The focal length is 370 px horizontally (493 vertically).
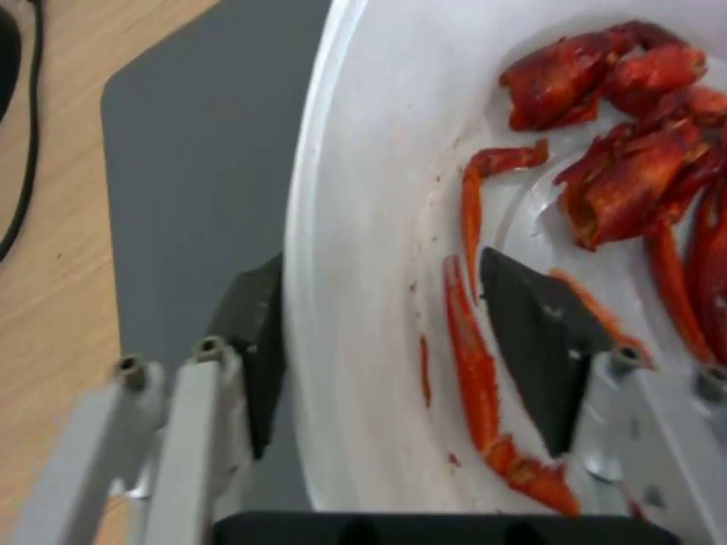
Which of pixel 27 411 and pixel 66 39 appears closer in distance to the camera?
pixel 27 411

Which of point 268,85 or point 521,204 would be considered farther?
point 268,85

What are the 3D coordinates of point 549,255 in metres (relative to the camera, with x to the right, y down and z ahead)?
(0.077, -0.005, 0.152)

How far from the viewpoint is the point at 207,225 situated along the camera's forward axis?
223 mm

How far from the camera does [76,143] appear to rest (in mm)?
270

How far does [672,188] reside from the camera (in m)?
0.137

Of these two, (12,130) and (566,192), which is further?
(12,130)

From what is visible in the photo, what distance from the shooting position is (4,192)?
0.277 m

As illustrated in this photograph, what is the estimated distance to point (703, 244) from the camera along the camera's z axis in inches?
5.33

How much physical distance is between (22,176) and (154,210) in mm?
133

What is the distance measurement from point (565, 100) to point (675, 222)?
54mm

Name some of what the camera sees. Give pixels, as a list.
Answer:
- bowl (363,303)

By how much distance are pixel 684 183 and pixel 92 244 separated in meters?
0.322

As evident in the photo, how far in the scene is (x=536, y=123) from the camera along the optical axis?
154 mm

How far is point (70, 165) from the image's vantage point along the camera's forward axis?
26.7 centimetres

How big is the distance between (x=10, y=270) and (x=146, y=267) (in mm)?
118

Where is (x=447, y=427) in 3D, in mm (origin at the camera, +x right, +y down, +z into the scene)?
(34, 47, 147)

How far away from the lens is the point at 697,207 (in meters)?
0.139
